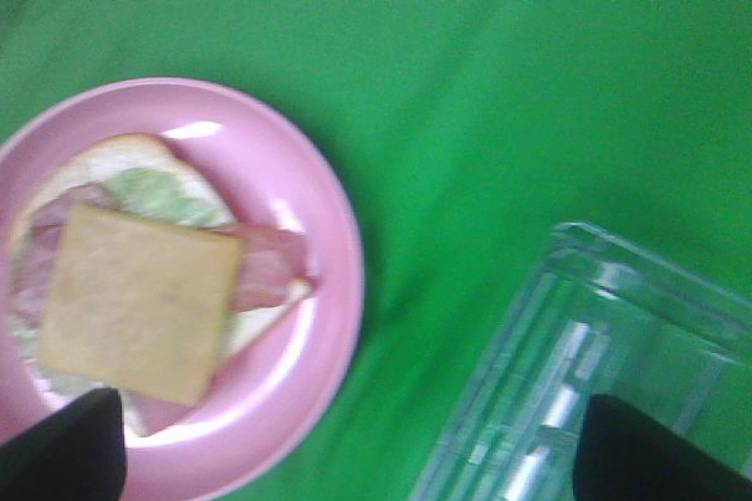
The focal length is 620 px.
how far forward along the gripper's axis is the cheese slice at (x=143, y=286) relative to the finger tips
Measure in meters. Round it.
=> About 0.18 m, forward only.
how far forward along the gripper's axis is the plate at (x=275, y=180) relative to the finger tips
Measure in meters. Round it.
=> About 0.22 m, forward only.
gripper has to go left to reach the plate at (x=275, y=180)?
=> yes
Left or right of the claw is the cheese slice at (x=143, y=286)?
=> Left, I think.
